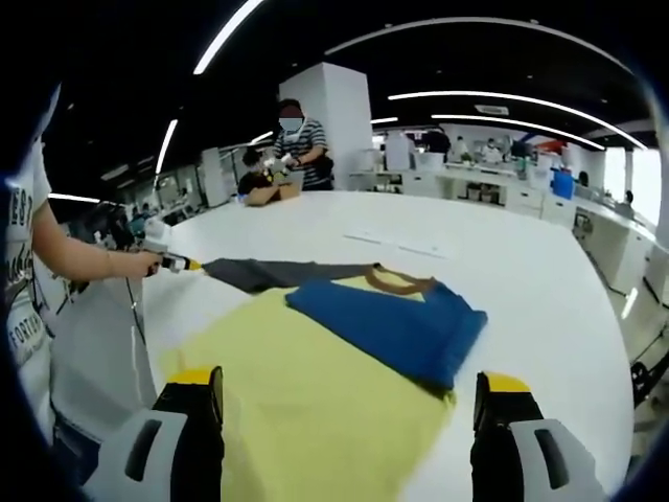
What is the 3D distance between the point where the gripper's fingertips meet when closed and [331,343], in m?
0.15

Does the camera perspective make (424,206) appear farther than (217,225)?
No

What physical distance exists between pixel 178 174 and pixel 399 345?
6022mm

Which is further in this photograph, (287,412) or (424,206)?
(424,206)

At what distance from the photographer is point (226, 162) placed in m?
4.72

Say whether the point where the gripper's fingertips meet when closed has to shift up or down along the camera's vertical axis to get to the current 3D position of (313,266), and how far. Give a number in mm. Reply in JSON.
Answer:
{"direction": "up", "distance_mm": 60}

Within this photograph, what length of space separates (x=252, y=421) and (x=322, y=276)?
11.91 inches

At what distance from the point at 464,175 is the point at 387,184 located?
3.525ft

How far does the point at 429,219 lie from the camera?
0.69m

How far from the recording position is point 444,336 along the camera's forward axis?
0.25 metres

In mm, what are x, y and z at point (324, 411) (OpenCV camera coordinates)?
(-21, 142, 187)

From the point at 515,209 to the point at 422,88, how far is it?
172.40 inches

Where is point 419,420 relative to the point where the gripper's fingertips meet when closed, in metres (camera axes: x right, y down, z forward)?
(0.058, 0.088, 0.036)

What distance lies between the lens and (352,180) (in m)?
2.99

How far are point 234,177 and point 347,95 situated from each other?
375.9 centimetres

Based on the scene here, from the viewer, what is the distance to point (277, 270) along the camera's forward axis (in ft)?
1.57

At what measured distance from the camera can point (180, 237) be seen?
0.94 metres

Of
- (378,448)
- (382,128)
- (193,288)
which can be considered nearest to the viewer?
(378,448)

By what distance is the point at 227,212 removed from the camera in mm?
1285

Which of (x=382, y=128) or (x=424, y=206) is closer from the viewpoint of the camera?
(x=424, y=206)

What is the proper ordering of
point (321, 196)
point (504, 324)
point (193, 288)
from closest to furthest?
1. point (504, 324)
2. point (193, 288)
3. point (321, 196)

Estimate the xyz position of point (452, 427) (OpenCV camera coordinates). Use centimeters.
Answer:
(9.8, 14.6, 14.8)

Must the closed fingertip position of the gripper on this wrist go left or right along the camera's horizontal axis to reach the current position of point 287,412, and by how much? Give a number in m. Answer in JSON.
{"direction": "left", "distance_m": 0.070}

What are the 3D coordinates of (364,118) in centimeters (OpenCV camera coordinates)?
(31.0, -251.1, 309.6)

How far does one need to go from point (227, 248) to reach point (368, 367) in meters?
0.63

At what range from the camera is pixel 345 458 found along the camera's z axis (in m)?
0.14

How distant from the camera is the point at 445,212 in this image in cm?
74.4
